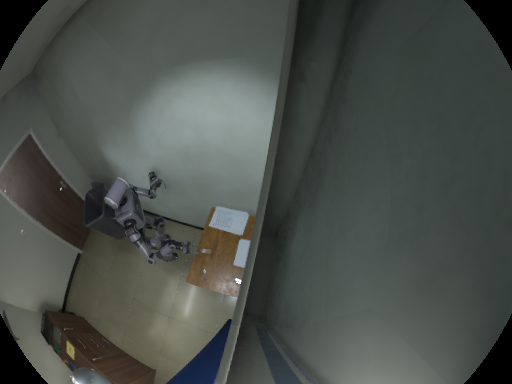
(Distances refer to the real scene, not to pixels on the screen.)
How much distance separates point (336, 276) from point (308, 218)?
1.546 ft

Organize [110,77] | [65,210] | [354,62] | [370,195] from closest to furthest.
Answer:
[370,195] → [354,62] → [110,77] → [65,210]

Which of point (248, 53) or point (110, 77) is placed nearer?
point (248, 53)

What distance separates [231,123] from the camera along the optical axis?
84.7 centimetres

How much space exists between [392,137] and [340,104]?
0.42 metres

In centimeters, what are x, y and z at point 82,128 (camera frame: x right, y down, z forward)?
(-179.0, -65.5, 101.2)

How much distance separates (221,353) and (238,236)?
3.400ft

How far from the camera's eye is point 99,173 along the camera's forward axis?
5.575 feet

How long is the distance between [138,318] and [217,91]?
263.5 centimetres

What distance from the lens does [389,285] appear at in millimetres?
189

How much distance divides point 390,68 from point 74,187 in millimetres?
3458

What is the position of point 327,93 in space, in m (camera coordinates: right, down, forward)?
(0.375, -0.517, 0.739)

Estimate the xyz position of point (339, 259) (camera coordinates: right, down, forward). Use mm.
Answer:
(229, 185, 404)

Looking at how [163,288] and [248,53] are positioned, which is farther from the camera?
[163,288]

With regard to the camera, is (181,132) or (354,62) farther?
(181,132)

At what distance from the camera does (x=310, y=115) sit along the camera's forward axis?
872 millimetres

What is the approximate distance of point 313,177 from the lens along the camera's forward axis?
90.7 cm

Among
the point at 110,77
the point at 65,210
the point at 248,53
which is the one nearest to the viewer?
the point at 248,53

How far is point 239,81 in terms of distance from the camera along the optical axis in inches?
25.54

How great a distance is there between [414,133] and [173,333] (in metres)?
2.54

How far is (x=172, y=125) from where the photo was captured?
912mm

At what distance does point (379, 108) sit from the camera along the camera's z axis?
299 mm

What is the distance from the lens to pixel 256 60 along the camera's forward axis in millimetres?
557
